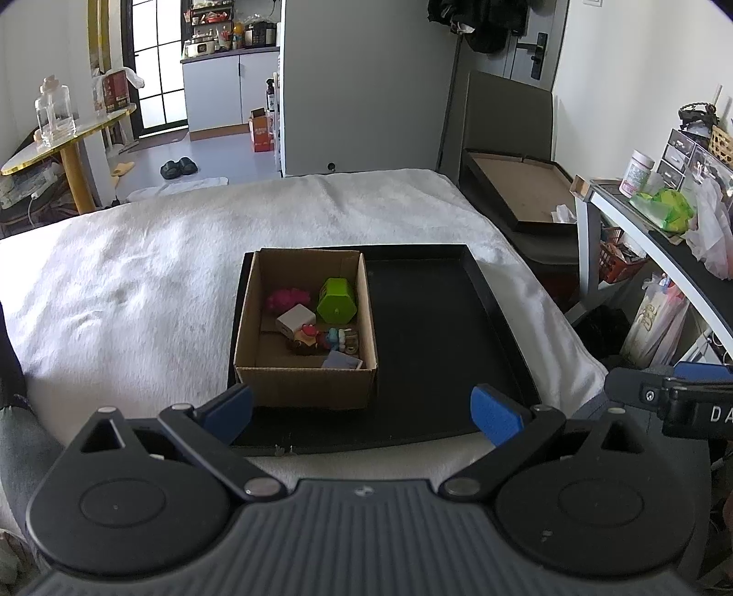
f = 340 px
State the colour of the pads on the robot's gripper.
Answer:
The gripper's pads are blue.
How far is the white cube at (295, 319) from me, looking through this camera, in centimetres? Leave out the unit.
Answer:
44.2
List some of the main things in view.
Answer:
A cardboard box of small objects, a black tray, a pale cloth, a dark chair, a cluttered desk, a small table with a glass jar and a pair of dark shoes are in view.
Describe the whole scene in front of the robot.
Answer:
A surface covered in pale cloth holds a black tray, with an open cardboard box of small colourful objects standing on its left side. Black gripper parts with blue pads reach in from the bottom of the view. Behind the surface is a lived-in room with a chair, a cluttered desk on the right, a small table on the left and a kitchen area in the background.
Assess if the surface at (285, 219) is at a larger distance from the camera than the surface at (332, 413). (yes/no)
Answer:
Yes
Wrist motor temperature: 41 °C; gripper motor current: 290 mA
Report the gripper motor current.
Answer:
The gripper motor current is 290 mA.
What's the camera depth reading for the white blanket at (137, 274), in centimetres? Leave out the unit.
Answer:
54.2
is the camera less than 30 cm away from the pink toy at (281, 300)
(yes/no)
Answer:
No
